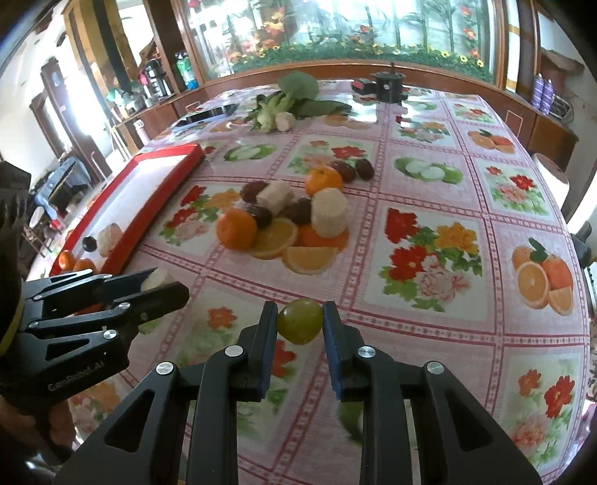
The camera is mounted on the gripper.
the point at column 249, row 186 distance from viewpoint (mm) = 221
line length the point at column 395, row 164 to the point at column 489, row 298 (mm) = 178
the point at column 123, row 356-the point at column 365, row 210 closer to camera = point at column 123, row 356
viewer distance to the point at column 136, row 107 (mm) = 1199
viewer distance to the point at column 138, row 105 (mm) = 1199
